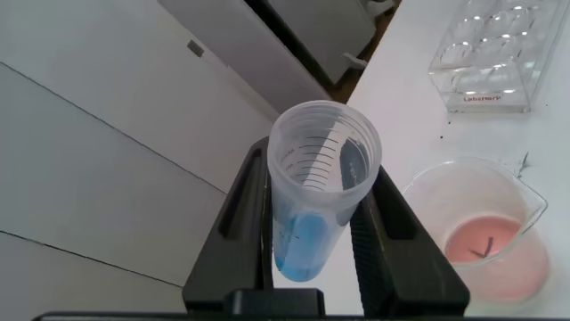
<question>Depth to the point at (49, 253), please.</question>
<answer>About 87.0 cm.</answer>
<question>How far do you reckon the point at (49, 253) is from the point at (314, 61)?</question>
<answer>About 143.7 cm.</answer>
<question>Which of the point at (207, 16) and the point at (314, 61) is the camera farther from?</question>
<answer>The point at (314, 61).</answer>
<question>Would you say the point at (441, 218) lies more than 68 cm from where the camera is? Return a boolean.</question>
<answer>False</answer>
<question>Depth comparison between the point at (529, 185) and the point at (294, 81): which is farther?</question>
<answer>The point at (294, 81).</answer>
